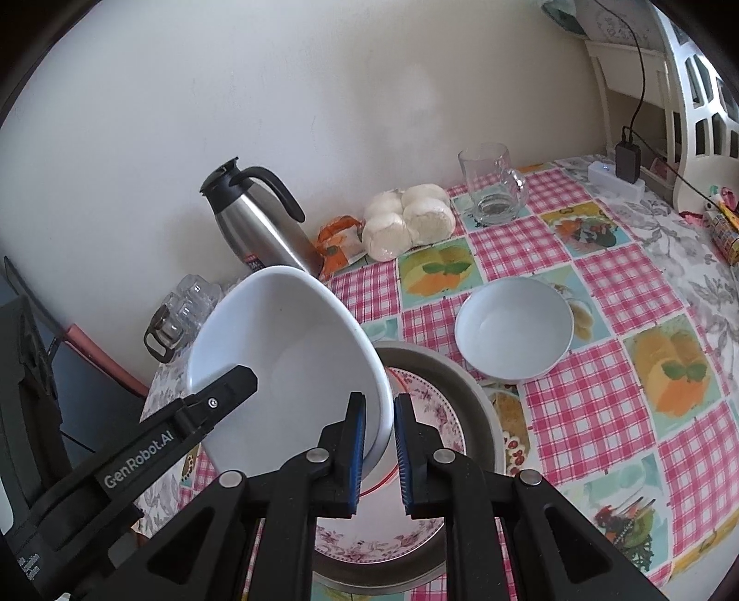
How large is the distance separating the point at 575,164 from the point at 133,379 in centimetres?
215.2

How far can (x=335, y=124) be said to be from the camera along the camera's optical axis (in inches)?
18.19

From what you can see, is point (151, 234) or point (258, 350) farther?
point (151, 234)

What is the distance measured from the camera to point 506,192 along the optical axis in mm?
358

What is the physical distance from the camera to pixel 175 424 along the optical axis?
7.6 cm

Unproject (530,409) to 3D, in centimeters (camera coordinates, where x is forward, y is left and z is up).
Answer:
(23.6, -15.0, -8.0)

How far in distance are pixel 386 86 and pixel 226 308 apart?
1.751ft

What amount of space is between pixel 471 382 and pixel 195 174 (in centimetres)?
71.0

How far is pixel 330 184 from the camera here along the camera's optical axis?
56.5 cm

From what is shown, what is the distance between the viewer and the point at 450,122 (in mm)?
456

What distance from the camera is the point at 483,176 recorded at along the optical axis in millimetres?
352

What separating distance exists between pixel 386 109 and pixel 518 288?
0.442m

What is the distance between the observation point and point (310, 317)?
5.46 inches

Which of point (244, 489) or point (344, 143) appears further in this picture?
point (344, 143)

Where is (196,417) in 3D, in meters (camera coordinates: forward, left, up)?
(0.091, 0.070, -0.036)

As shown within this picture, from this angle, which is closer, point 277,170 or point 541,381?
point 541,381

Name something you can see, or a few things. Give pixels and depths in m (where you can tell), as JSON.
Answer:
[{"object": "glass mug", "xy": [492, 187]}, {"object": "floral pink-rimmed plate", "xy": [430, 402], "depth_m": 0.240}, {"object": "grey plate", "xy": [481, 407], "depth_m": 0.207}, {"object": "small white bowl", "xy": [513, 331], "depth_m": 0.265}]

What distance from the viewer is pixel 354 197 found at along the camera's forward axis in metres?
0.591
